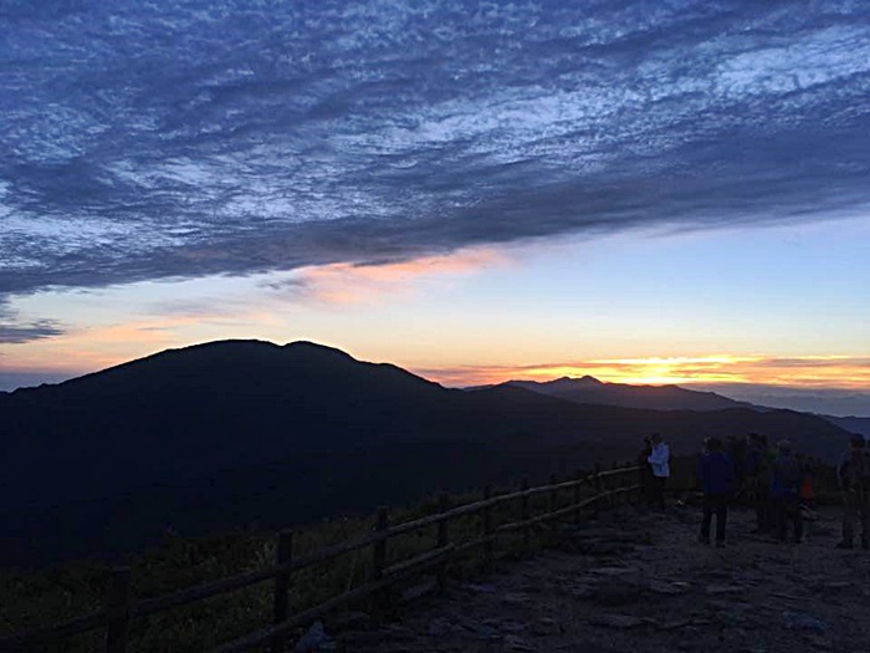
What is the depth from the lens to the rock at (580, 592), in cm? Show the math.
Edges: (571, 593), (591, 592)
Real span parallel to the image plane ≈ 28.4 cm
Span in the image = √((591 − 571)² + (593 − 592)²) = 20 px
Focal length ≈ 870 px
Distance = focal length × real span / span in the image = 870 × 28.4 / 20 = 1235.4 cm
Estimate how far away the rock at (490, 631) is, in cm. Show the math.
Edges: (475, 631), (502, 634)
Real span parallel to the image plane ≈ 31.0 cm
Span in the image = √((502 − 475)² + (634 − 631)²) = 27 px
Distance = focal length × real span / span in the image = 870 × 31.0 / 27 = 998.9 cm
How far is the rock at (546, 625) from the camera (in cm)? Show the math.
Edges: (533, 627), (563, 626)
Real span parallel to the image plane ≈ 34.8 cm
Span in the image = √((563 − 533)² + (627 − 626)²) = 30 px
Distance = focal length × real span / span in the image = 870 × 34.8 / 30 = 1009.2 cm
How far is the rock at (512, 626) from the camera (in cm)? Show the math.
Edges: (500, 625), (526, 629)
Real span parallel to the image plane ≈ 30.2 cm
Span in the image = √((526 − 500)² + (629 − 625)²) = 26 px
Distance = focal length × real span / span in the image = 870 × 30.2 / 26 = 1010.5 cm
